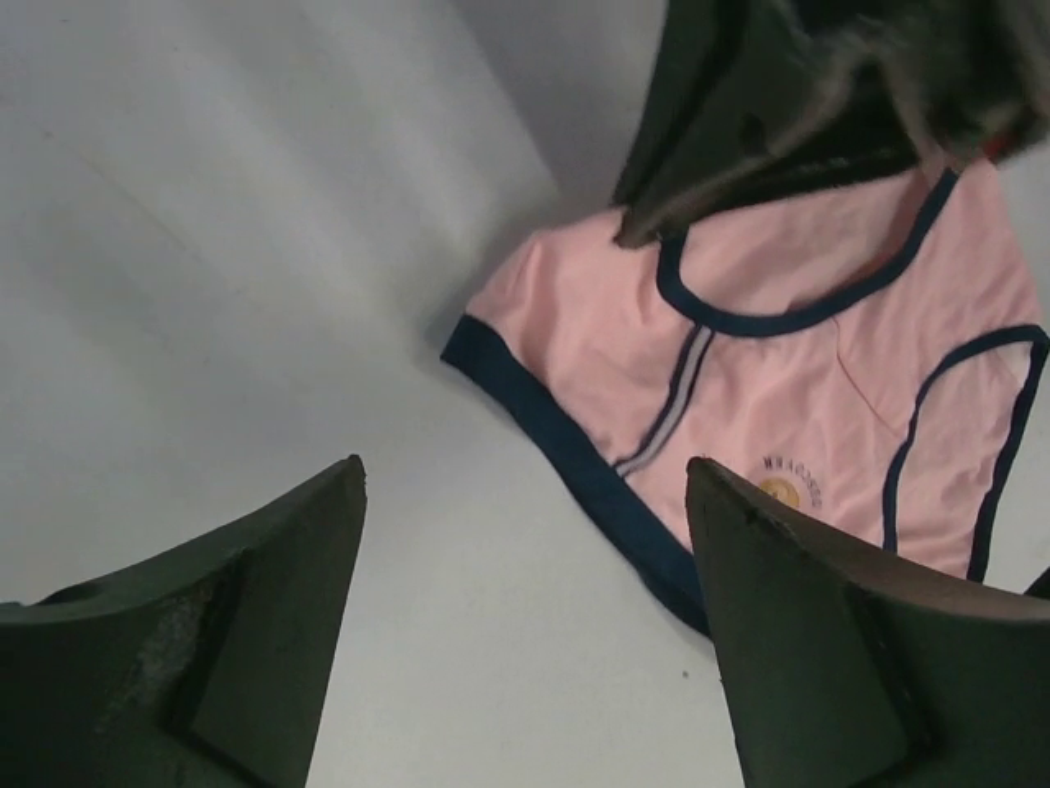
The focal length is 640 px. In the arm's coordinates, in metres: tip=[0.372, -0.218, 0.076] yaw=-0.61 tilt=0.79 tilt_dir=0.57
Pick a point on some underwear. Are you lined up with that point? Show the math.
Underwear: pixel (840, 343)
Spot straight below the gripper: (455, 425)
Error right in the picture ≈ 0.161 m
Error up in the picture ≈ 0.021 m
Picture right, in the arm's axes = (cos(yaw), sin(yaw)) = (cos(-0.61), sin(-0.61)) = (0.820, -0.573)
Picture up, in the arm's axes = (-sin(yaw), cos(yaw)) = (0.573, 0.820)
Move = error right × picture right + error up × picture up = 0.161 × (0.820, -0.573) + 0.021 × (0.573, 0.820) = (0.144, -0.075) m
New position = tip + move = (0.372, -0.218) + (0.144, -0.075) = (0.516, -0.293) m
Length of the move = √(0.144² + (-0.075)²) = 0.162 m
Lined up (within 0.02 m)? 0.162 ≥ 0.02, so no
